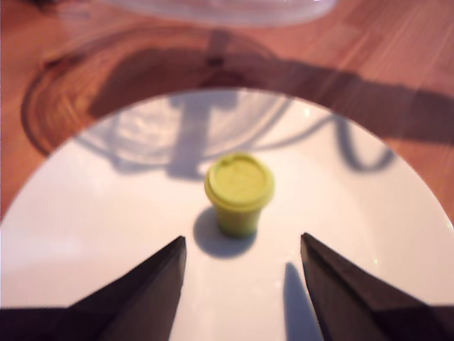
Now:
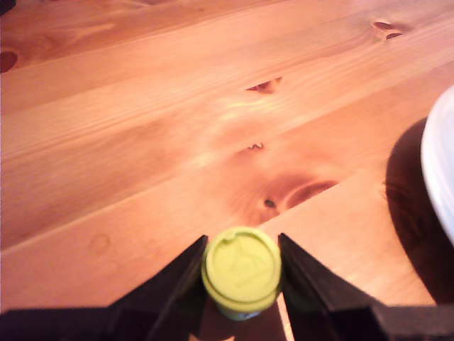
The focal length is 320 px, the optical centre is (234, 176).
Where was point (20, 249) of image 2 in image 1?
out of view
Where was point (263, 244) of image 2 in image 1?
moved
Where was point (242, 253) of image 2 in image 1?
moved
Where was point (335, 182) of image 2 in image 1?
out of view
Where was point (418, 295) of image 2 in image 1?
out of view
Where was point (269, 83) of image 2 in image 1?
out of view
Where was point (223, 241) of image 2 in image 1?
moved
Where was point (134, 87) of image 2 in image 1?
out of view
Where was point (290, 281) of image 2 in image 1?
on the gripper
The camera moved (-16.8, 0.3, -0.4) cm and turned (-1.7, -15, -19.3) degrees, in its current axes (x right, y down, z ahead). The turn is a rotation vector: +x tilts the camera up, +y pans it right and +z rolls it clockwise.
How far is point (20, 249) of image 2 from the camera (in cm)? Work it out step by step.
Same point in image 1: out of view, so can't triangulate
Estimated depth ≈ 14.5 cm
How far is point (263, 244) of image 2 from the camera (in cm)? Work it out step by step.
Same point in image 1: it moved, so can't triangulate
Estimated depth ≈ 11.6 cm
